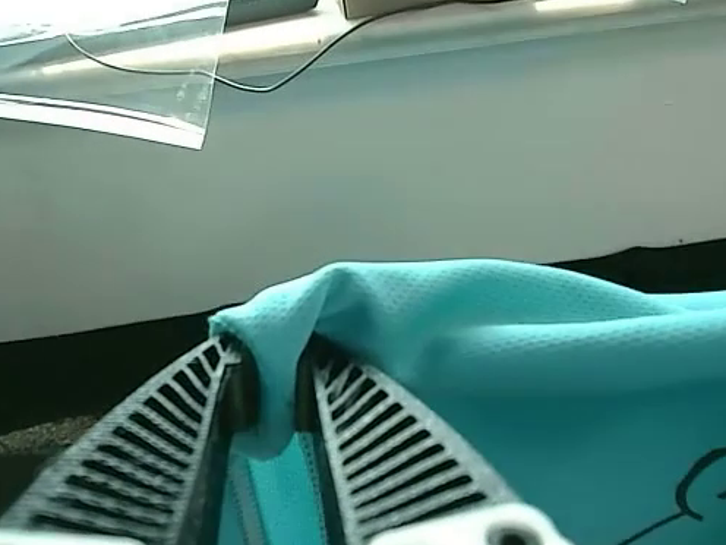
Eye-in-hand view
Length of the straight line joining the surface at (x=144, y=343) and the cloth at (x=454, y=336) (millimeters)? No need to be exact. I'd say 591 millimeters.
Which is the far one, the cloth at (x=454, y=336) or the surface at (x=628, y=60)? Looks like the surface at (x=628, y=60).
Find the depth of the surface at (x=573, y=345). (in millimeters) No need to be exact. Looks like 134 millimeters.
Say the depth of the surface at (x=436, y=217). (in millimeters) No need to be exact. 644 millimeters.
